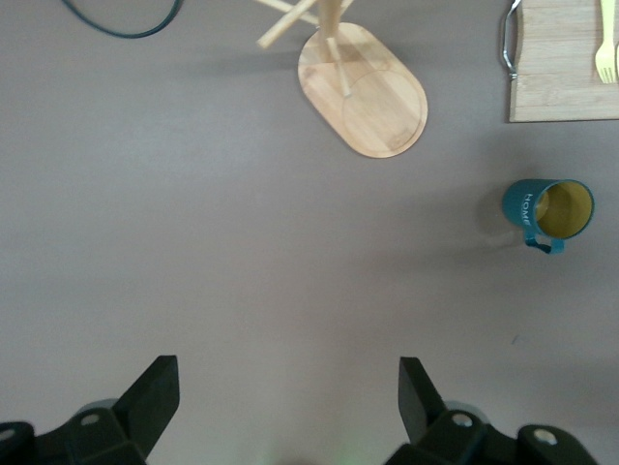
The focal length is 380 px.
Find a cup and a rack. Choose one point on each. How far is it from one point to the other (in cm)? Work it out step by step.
Cup: pixel (551, 211), depth ≈ 57.2 cm
Rack: pixel (372, 92), depth ≈ 56.0 cm
Offset in the image plane ≈ 33.0 cm
Depth offset = 57.2 − 56.0 = 1.2 cm
Total distance = √(offset in the image plane² + depth offset²) = √(33.0² + 1.2²) = 33.0 cm
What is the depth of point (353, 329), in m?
0.638
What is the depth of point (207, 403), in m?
0.667
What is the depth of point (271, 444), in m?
0.680
